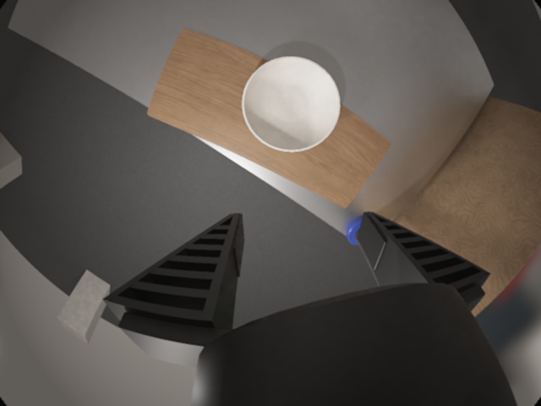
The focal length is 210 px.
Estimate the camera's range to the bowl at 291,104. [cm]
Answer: The bowl at 291,104 sits about 37.7 cm away.
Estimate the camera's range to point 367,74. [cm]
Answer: Point 367,74 sits about 34.5 cm away.
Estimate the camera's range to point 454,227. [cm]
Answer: Point 454,227 sits about 40.2 cm away.
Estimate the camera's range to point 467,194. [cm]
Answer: Point 467,194 sits about 39.7 cm away.
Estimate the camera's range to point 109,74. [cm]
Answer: Point 109,74 sits about 30.8 cm away.
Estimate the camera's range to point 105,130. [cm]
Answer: Point 105,130 sits about 109.2 cm away.
